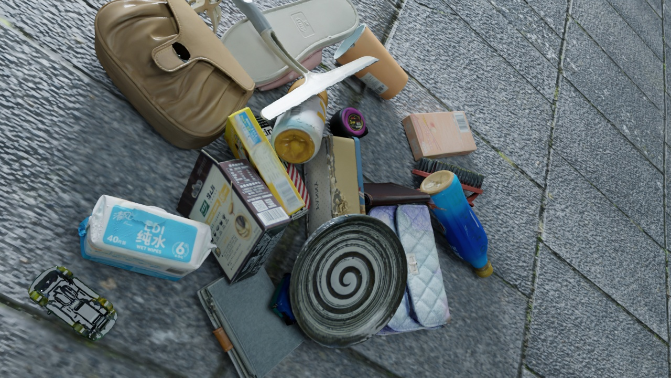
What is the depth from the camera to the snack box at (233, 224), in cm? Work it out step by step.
Edges: (196, 162), (266, 259)
Real size across the line of sight ≈ 14.5 cm
Size in pixels = √((266 − 196)² + (259 − 162)²) = 120 px
Focal length ≈ 480 px
Depth = focal length × real size / size in pixels = 480 × 14.5 / 120 = 58.0 cm
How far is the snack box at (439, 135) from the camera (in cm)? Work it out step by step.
Edges: (407, 138), (471, 131)
Real size across the line of sight ≈ 12.3 cm
Size in pixels = √((471 − 407)² + (138 − 131)²) = 64 px
Depth = focal length × real size / size in pixels = 480 × 12.3 / 64 = 92.2 cm
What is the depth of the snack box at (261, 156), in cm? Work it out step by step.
Edges: (230, 114), (296, 218)
Real size across the line of sight ≈ 15.6 cm
Size in pixels = √((296 − 230)² + (218 − 114)²) = 123 px
Depth = focal length × real size / size in pixels = 480 × 15.6 / 123 = 60.9 cm
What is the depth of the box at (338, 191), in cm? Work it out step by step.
Edges: (358, 139), (307, 236)
Real size across the line of sight ≈ 15.9 cm
Size in pixels = √((358 − 307)² + (236 − 139)²) = 110 px
Depth = focal length × real size / size in pixels = 480 × 15.9 / 110 = 69.4 cm
